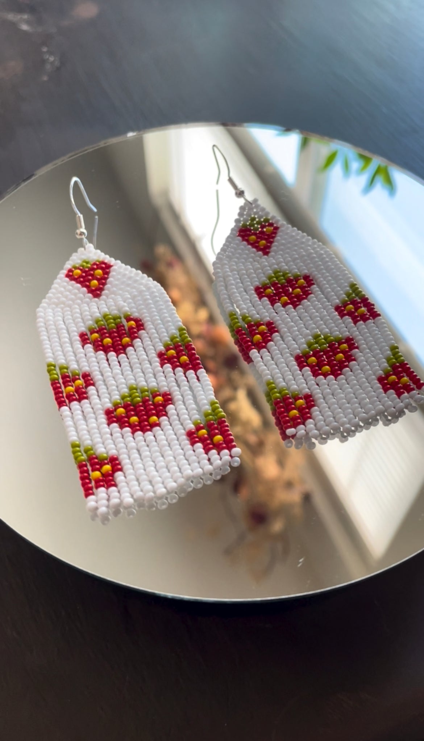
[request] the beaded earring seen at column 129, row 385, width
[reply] Best guess: 3.4 centimetres.
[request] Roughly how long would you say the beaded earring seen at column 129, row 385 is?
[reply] Somewhere around 7.8 centimetres.
